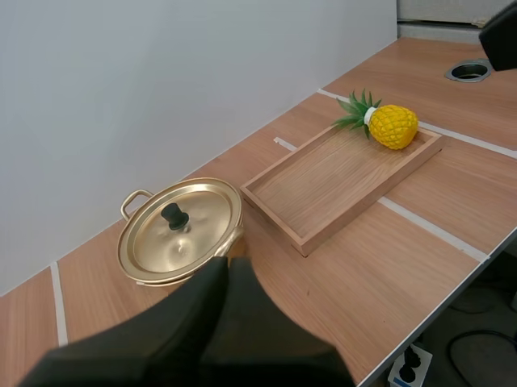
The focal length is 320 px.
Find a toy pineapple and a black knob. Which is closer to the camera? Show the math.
Toy pineapple: at (392, 124), depth ~ 43.7 cm
Black knob: at (176, 218), depth ~ 38.5 cm
Depths: 38.5 < 43.7
Closer: black knob
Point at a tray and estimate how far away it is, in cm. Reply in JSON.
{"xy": [313, 193], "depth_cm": 46.2}
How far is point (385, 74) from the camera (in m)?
0.655
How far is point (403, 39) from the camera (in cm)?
74.9
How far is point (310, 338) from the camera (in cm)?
6.3
